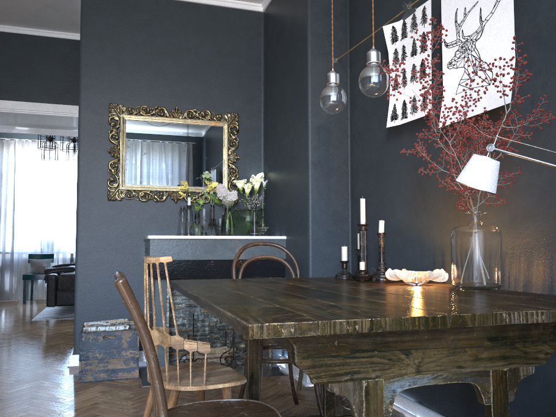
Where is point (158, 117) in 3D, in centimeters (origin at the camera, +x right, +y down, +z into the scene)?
(-96, -73, 427)

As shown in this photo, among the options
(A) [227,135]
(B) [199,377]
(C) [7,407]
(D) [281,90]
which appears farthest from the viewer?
(A) [227,135]

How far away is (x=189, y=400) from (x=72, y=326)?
3450mm

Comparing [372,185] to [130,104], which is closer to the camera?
[372,185]

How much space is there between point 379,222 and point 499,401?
3.96ft

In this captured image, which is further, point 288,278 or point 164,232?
point 164,232

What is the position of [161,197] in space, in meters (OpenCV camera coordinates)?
(-0.93, -0.09, 4.22)

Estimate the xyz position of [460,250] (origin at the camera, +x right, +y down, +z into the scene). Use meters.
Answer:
(0.66, 0.15, 1.88)

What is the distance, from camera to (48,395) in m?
3.15

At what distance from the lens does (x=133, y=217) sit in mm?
4181

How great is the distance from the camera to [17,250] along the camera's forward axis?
9.07 metres

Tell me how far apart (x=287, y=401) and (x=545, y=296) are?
69.2 inches

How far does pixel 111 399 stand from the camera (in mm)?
3062

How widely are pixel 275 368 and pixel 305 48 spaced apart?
7.47ft

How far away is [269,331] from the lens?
1080 mm

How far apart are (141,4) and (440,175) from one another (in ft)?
9.84

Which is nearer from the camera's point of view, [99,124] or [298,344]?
[298,344]

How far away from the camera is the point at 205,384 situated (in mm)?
1945

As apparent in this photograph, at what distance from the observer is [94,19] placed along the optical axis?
420cm

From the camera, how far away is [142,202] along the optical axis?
13.8 feet

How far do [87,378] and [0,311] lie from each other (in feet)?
15.9

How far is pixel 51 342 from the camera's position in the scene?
16.3ft

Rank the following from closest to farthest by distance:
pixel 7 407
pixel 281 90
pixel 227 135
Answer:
pixel 7 407 → pixel 281 90 → pixel 227 135
